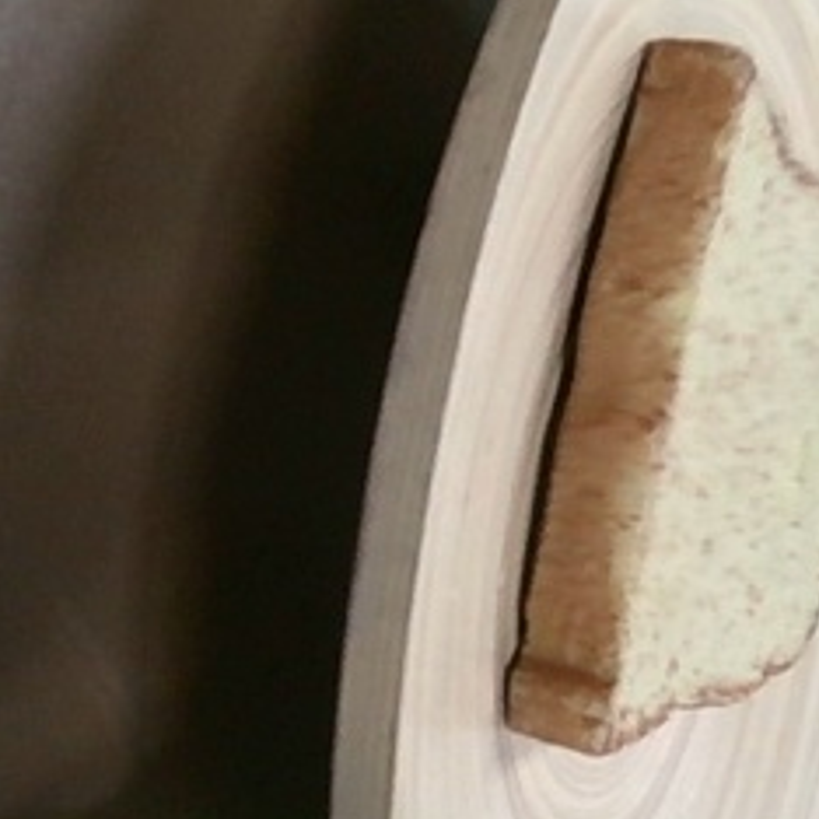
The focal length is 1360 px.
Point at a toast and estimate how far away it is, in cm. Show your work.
Pixel: (705, 425)
Endpoints: (642, 737), (771, 106)
Apparent size = sqrt((771 - 642)^2 + (737 - 106)^2) = 644 px
Actual size ≈ 11.0 cm
Depth = focal length * actual size / apparent size = 1360 * 11.0 / 644 = 23.2 cm
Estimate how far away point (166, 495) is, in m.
0.166
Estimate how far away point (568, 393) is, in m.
0.220
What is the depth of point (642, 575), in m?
0.217
